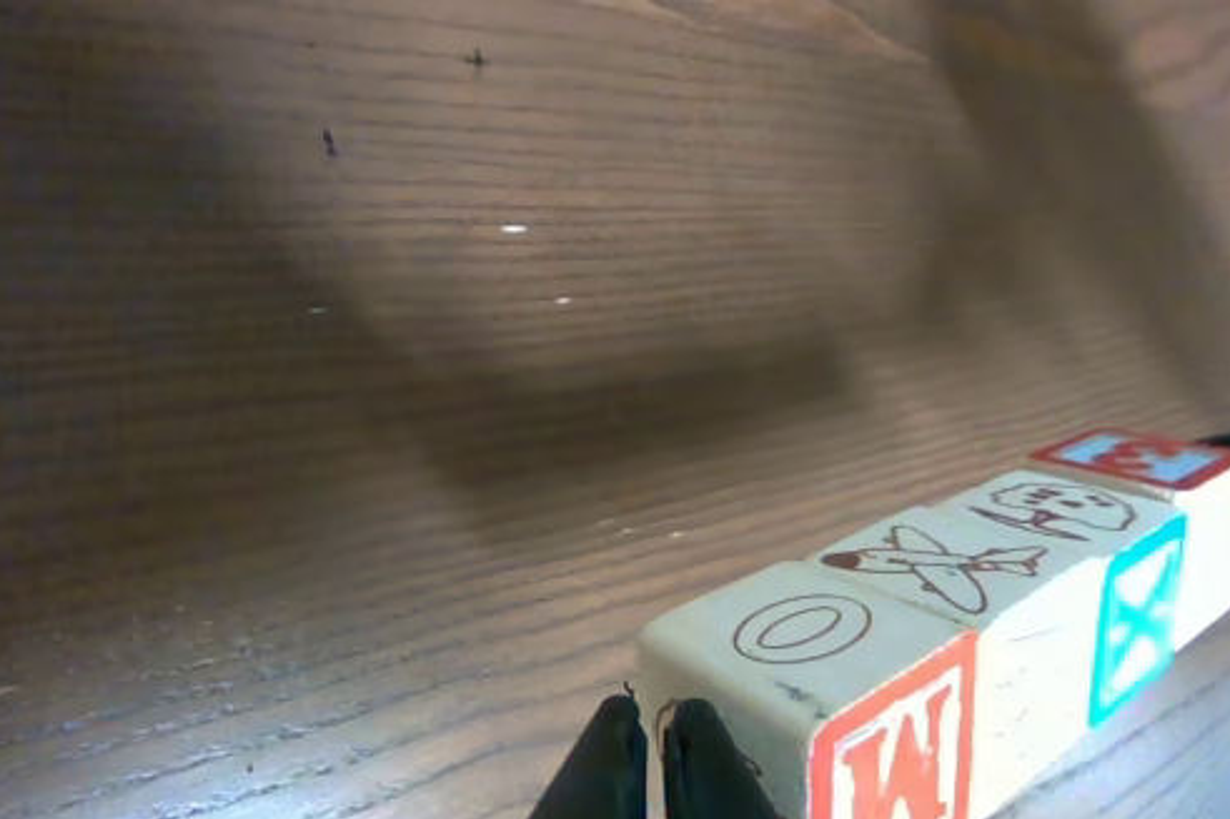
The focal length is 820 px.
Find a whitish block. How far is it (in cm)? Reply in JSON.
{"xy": [835, 674], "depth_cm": 9.3}
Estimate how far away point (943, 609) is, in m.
0.105
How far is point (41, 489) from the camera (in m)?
0.121
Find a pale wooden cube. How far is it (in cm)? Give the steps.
Location: (990, 577)
Edge pixels: (934, 511), (1071, 744)
Size in pixels = sqrt((1071 - 934)^2 + (744 - 511)^2) = 270 px
Actual size: about 4.0 cm
Depth = focal length * actual size / size in pixels = 820 * 4.0 / 270 = 12.1 cm
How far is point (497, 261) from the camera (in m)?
0.168
